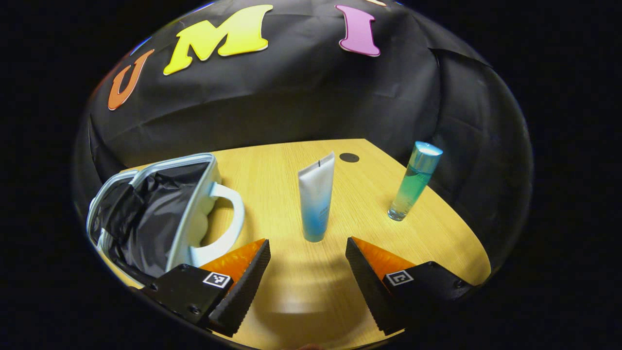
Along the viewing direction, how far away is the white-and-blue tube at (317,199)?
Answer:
roughly 142 mm
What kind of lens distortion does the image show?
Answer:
Strong fisheye distortion
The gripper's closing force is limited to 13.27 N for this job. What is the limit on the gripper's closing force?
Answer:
The closing force is limited to 13.27 N.
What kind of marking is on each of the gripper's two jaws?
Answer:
Each jaw has a square black-and-white marker on it.
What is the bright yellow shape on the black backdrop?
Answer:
It is the letter M.
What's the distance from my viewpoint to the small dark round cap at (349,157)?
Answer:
roughly 387 mm
